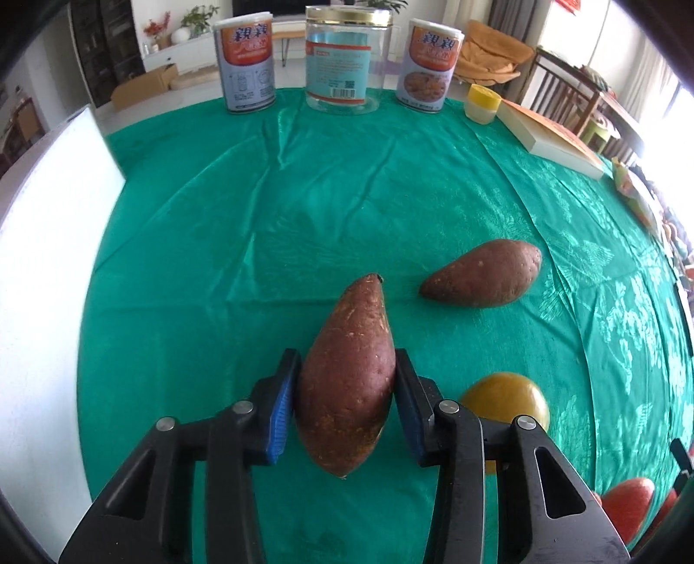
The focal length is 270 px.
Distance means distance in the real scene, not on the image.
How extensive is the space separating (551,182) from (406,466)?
34.0 cm

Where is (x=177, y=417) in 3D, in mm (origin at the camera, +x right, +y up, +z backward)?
(-88, -69, -110)

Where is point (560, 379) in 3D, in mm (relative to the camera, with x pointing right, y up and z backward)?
(150, -64, -131)

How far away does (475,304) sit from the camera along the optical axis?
0.447ft

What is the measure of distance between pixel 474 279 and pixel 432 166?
133mm

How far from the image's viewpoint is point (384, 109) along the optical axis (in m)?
0.262

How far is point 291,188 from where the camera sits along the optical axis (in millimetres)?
186

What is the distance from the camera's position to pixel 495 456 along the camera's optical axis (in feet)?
0.212

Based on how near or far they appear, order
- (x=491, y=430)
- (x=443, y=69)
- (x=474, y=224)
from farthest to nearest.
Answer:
(x=443, y=69) → (x=474, y=224) → (x=491, y=430)

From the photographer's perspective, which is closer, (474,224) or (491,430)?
(491,430)

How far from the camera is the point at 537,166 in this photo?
250 mm

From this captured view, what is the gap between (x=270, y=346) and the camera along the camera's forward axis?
5.26 inches

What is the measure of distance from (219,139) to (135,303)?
0.177m

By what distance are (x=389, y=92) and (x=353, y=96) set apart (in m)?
0.112

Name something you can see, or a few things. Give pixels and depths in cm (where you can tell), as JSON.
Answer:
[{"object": "yellow-green fruit", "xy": [505, 401], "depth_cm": 8.9}, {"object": "white box", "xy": [47, 242]}, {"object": "reddish-brown sweet potato", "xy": [349, 377], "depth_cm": 9.2}, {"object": "book", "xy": [551, 139], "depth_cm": 25.5}, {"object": "red apple", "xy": [625, 503]}, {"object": "yellow cup", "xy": [482, 103], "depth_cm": 25.5}]

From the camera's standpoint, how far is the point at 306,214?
175mm

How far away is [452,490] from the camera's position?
0.047 meters

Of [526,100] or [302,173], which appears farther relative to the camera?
[526,100]
